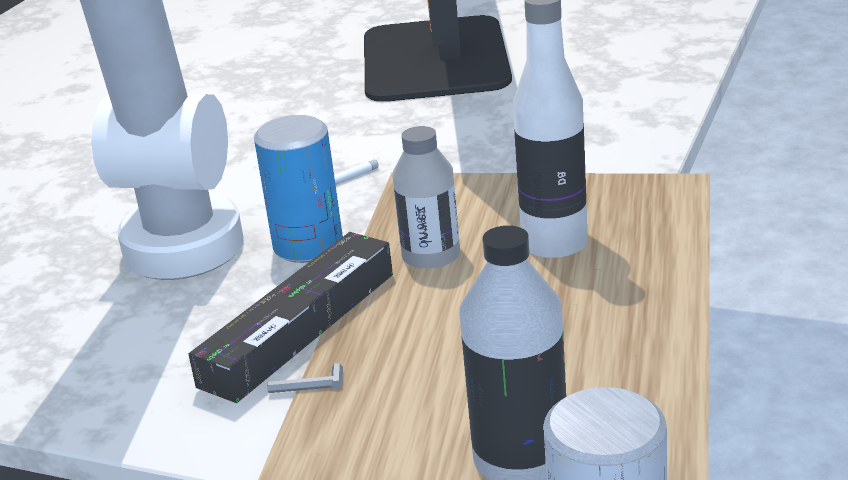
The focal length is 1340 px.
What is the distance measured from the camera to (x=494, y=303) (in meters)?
0.874

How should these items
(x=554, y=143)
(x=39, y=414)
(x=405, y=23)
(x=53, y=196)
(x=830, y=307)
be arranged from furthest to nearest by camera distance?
(x=830, y=307), (x=405, y=23), (x=53, y=196), (x=554, y=143), (x=39, y=414)

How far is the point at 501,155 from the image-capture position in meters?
1.383

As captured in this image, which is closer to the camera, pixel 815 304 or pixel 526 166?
pixel 526 166

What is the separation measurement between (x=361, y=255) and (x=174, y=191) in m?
0.185

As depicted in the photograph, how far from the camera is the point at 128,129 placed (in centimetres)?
117.3

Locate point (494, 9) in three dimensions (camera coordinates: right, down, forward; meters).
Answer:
(0.092, -0.300, 1.747)

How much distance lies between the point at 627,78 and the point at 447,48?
21.6 centimetres

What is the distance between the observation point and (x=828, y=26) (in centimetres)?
369.6

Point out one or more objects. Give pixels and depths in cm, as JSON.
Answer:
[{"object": "can", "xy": [298, 186], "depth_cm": 118.8}, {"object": "bottle", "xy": [549, 139], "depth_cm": 113.6}]

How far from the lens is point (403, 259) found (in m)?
1.213

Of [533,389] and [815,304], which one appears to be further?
[815,304]

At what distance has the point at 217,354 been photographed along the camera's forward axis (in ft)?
3.437

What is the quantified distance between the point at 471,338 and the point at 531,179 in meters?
0.303

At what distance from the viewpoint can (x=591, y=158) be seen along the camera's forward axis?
53.49 inches

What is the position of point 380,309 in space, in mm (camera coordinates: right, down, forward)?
(-37, 59, 1147)

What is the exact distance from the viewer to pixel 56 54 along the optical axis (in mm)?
1752

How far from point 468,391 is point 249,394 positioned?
0.717ft
